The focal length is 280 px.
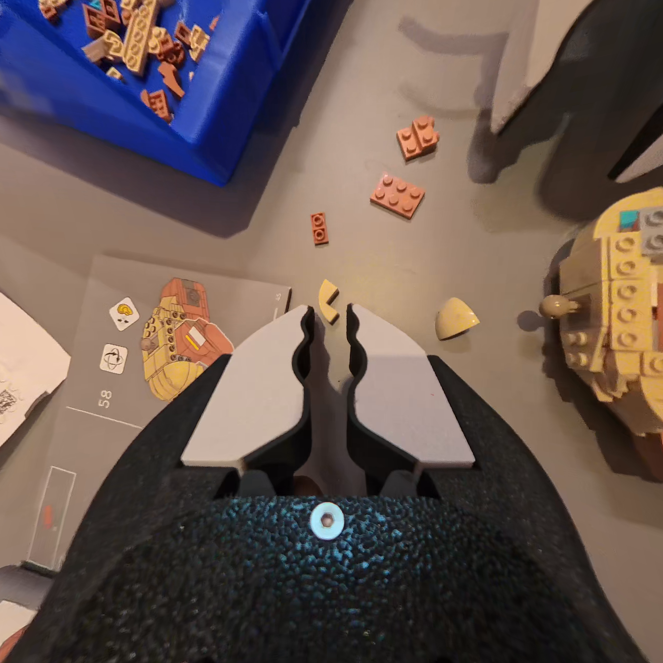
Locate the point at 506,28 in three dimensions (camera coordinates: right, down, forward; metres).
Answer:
(0.092, -0.159, 0.146)

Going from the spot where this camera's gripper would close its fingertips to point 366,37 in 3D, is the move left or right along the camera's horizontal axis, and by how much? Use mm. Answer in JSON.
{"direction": "right", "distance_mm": 21}

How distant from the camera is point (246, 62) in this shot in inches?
4.57

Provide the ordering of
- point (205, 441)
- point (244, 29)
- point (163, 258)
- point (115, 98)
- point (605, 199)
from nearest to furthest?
point (205, 441) < point (115, 98) < point (244, 29) < point (605, 199) < point (163, 258)

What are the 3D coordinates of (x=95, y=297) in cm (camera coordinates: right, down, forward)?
(-14.4, -2.1, 17.0)

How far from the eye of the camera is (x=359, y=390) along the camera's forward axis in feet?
0.264

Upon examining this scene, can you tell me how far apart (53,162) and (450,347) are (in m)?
0.275

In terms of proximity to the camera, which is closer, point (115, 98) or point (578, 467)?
point (115, 98)

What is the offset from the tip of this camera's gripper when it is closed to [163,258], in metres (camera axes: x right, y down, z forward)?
(-0.101, -0.033, 0.026)

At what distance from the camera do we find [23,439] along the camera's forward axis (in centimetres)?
17.4

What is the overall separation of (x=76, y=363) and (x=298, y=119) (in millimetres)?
196

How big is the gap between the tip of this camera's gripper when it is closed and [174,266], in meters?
0.101

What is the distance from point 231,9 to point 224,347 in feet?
0.481

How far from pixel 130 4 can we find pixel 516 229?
268 mm

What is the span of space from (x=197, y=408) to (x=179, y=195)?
0.151 meters

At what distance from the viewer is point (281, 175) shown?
0.160 metres

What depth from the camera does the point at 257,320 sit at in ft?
0.503

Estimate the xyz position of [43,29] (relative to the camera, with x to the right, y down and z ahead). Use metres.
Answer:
(-0.072, -0.076, 0.070)

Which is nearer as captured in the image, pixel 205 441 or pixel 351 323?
pixel 205 441

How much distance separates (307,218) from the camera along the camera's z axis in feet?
0.512

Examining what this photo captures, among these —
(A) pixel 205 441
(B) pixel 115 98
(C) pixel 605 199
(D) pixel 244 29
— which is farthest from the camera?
(C) pixel 605 199

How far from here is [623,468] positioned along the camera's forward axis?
4.98 inches

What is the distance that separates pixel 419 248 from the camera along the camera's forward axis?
0.146 metres

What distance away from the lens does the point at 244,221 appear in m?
0.162

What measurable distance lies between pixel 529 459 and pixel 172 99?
244mm

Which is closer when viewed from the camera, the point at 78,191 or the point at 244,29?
the point at 244,29

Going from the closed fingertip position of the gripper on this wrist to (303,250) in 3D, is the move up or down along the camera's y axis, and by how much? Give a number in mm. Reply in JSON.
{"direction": "up", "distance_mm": 35}
